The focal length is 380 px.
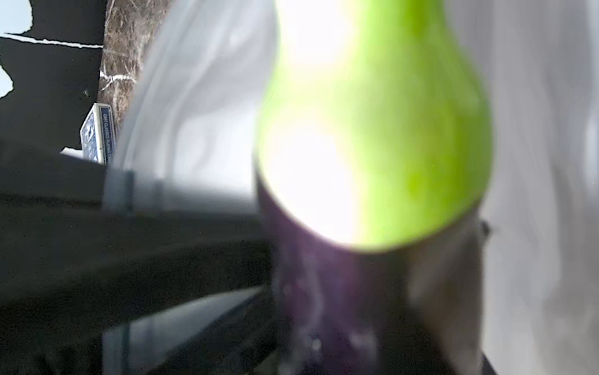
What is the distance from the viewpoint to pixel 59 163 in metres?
0.071

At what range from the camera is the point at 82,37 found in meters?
0.545

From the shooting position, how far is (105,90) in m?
0.496

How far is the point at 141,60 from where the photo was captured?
40.7cm

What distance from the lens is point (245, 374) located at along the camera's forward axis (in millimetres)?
81

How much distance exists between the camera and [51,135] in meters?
0.576

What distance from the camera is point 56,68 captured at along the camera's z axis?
54.6 cm
